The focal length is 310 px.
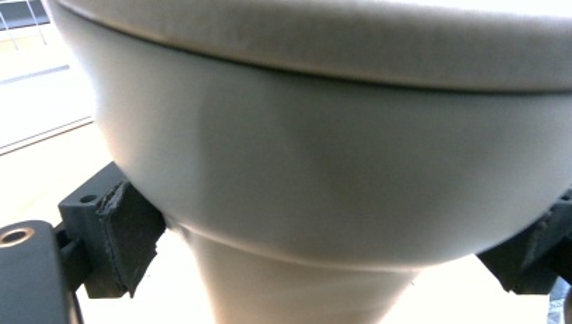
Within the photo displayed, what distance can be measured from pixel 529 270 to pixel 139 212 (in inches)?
3.77

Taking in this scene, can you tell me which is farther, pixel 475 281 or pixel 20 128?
pixel 20 128

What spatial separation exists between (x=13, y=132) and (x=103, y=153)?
0.057m

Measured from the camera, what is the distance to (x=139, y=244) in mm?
77

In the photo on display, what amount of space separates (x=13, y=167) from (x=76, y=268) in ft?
0.633

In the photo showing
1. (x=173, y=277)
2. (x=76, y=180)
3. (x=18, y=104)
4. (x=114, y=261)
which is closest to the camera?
(x=114, y=261)

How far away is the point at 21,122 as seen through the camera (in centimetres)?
21.5

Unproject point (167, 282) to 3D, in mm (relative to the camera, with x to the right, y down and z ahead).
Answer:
(-57, 58, 146)

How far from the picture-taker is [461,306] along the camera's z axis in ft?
0.487

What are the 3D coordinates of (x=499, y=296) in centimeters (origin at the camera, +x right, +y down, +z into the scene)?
(10.8, 6.8, 15.3)

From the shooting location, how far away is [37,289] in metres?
0.051

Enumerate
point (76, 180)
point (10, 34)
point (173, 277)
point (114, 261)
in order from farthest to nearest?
point (10, 34) → point (76, 180) → point (173, 277) → point (114, 261)

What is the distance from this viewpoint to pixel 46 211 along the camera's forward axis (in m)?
0.175

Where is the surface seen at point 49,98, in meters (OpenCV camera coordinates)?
(-0.189, -0.051, 0.241)

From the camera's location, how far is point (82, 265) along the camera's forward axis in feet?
0.219

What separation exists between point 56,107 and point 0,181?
7.0 centimetres

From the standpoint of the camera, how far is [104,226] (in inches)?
2.57

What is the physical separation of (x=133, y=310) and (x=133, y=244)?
0.084 meters

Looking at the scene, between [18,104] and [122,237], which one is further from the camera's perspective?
[18,104]

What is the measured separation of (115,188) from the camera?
0.233 feet

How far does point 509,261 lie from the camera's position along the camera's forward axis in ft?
0.240

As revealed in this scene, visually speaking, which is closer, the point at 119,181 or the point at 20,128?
the point at 119,181

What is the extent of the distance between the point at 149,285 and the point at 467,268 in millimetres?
166
